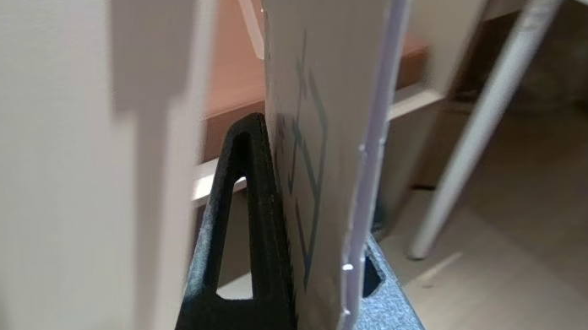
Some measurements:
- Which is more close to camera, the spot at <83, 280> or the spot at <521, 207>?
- The spot at <83, 280>
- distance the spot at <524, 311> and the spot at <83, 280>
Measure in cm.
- About 105.6 cm
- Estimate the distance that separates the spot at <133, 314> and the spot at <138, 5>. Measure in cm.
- About 38.2 cm
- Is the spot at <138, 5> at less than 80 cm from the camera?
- Yes
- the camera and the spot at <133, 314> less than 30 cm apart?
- No
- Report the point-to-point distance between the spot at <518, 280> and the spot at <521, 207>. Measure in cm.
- About 26.4 cm
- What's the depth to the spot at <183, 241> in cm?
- About 61.0 cm
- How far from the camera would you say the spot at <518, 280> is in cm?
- About 134.8 cm
